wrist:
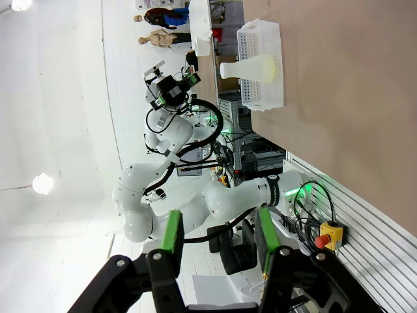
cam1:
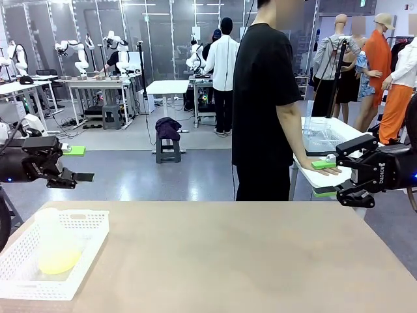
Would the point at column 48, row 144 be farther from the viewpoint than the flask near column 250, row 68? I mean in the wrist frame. yes
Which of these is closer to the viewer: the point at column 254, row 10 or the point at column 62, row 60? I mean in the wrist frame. the point at column 254, row 10
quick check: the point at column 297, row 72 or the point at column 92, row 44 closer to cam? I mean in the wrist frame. the point at column 297, row 72
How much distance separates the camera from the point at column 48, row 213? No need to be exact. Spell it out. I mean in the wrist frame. three hundred eighty-two centimetres
